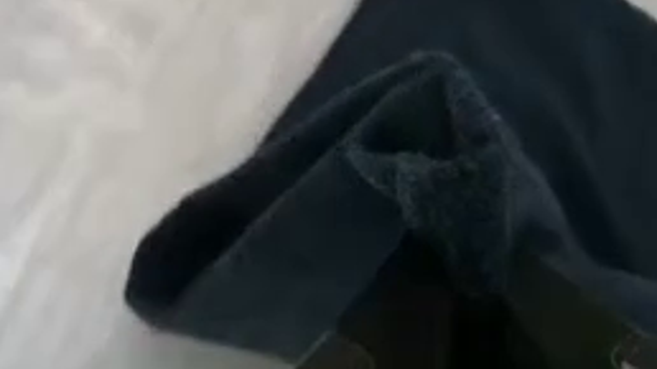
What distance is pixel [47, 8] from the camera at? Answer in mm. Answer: Roughly 264 mm.
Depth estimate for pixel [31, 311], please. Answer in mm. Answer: I'd say 244 mm.
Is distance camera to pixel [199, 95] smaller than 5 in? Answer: nope
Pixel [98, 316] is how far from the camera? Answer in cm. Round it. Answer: 25 cm.
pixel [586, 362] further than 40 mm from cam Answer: yep
